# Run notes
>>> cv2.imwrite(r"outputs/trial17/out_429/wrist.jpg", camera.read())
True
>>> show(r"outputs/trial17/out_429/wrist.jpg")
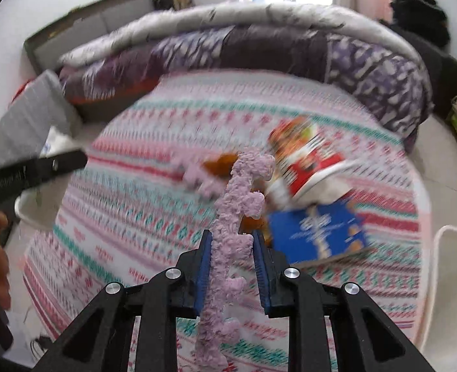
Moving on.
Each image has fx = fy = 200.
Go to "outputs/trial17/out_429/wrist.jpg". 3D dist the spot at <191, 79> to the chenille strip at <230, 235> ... 43.7 cm
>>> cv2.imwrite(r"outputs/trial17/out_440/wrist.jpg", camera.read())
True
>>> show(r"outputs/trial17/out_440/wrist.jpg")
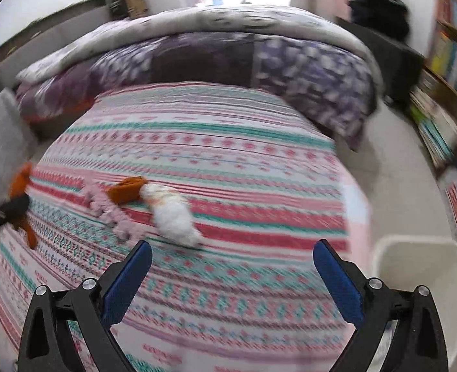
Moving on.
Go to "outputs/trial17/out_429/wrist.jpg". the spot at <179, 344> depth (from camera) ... 14.3 cm
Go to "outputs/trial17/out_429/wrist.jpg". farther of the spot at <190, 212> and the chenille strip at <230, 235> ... the spot at <190, 212>
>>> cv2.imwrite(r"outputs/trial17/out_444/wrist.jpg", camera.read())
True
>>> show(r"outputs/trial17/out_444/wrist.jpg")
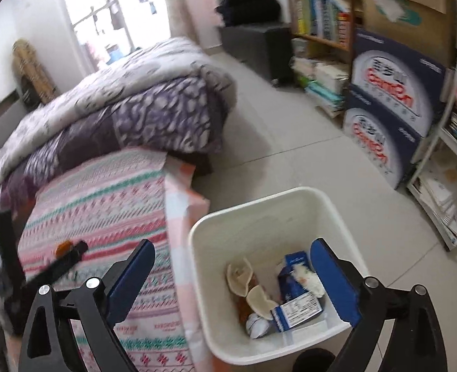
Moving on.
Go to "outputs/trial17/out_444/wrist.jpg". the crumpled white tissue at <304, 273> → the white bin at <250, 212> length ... 19.6 cm
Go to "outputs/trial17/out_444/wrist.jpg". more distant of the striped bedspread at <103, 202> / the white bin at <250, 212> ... the striped bedspread
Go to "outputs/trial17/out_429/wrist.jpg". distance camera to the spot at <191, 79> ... 43.4 cm
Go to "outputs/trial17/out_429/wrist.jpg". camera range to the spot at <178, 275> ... 7.5 cm
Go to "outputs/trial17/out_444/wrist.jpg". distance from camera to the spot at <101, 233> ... 31.9 cm
